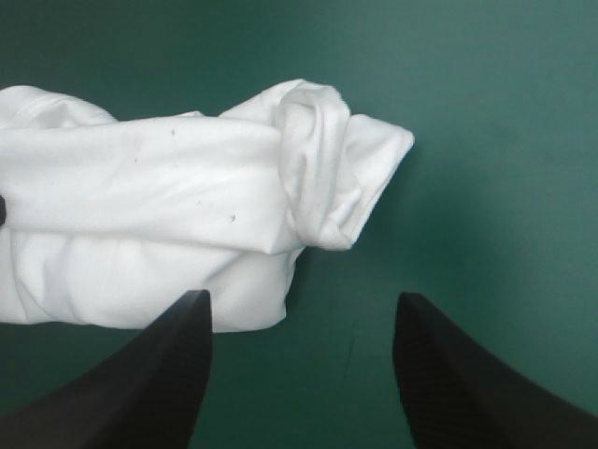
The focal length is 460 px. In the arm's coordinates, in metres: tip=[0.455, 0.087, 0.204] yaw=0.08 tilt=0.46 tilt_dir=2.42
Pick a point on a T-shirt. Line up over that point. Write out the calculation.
T-shirt: pixel (318, 168)
Going straight down, the gripper lands at: (376, 258)
Error right in the picture: about -0.010 m
Error up in the picture: about 0.043 m
Picture right, in the arm's axes = (cos(yaw), sin(yaw)) = (cos(0.08), sin(0.08)) = (0.997, 0.080)
Picture up, in the arm's axes = (-sin(yaw), cos(yaw)) = (-0.080, 0.997)
Move = error right * picture right + error up * picture up = -0.010 * (0.997, 0.080) + 0.043 * (-0.080, 0.997) = (-0.013, 0.042) m
Target = tip + move = (0.455, 0.087) + (-0.013, 0.042) = (0.442, 0.129) m
Length of the move = sqrt((-0.013)^2 + 0.042^2) = 0.044 m
Lined up before moving (within 0.02 m)? 0.044 >= 0.02, so no
